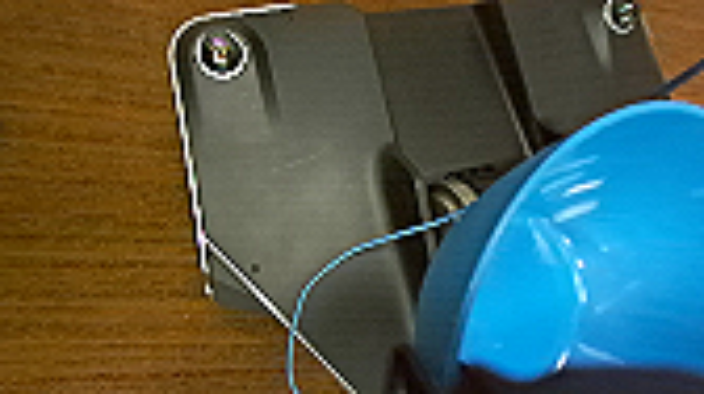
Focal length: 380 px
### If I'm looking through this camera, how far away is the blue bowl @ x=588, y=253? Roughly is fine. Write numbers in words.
twenty centimetres

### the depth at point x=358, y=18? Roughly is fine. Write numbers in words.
forty-six centimetres

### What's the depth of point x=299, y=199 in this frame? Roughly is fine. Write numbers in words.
forty-one centimetres

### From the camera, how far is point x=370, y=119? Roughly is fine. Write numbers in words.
forty-four centimetres

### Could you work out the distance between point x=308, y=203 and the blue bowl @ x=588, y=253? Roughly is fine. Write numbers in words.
twenty-seven centimetres

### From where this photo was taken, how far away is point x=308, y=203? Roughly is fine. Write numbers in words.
forty-one centimetres

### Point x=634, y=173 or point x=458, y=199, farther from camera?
point x=458, y=199

